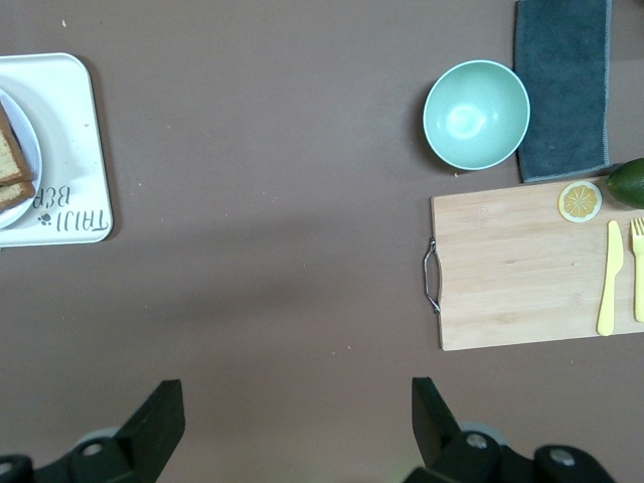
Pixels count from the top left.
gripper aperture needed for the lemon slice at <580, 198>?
2.3 inches
